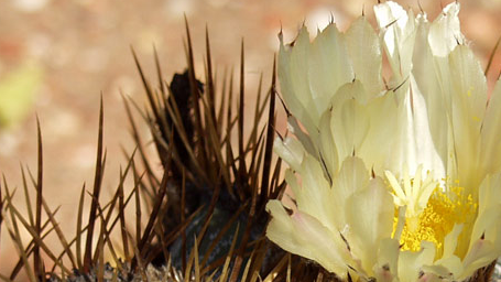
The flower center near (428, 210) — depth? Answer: 28.8 centimetres.
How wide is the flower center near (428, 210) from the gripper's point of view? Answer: 1.5 centimetres.
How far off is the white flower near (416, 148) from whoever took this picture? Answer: 29.5 centimetres.
